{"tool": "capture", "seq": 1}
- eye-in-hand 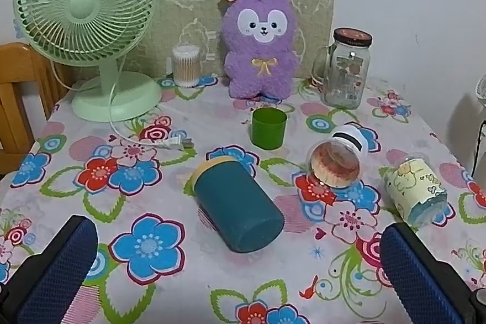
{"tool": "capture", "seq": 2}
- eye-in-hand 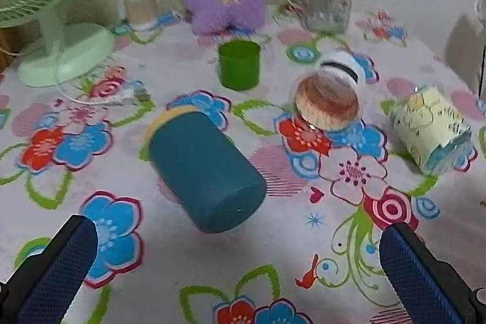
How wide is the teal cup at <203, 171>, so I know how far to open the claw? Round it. Around 7 centimeters across.
